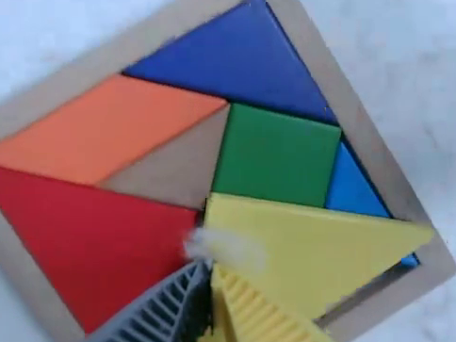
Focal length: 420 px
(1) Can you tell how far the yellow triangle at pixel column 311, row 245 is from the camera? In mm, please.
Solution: about 132 mm
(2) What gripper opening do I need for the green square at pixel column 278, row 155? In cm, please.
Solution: about 3.5 cm
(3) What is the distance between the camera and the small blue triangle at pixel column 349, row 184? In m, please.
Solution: about 0.133 m
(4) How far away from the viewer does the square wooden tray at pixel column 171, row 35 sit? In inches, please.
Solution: about 5.0 in
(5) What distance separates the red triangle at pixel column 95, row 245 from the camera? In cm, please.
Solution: about 13.0 cm
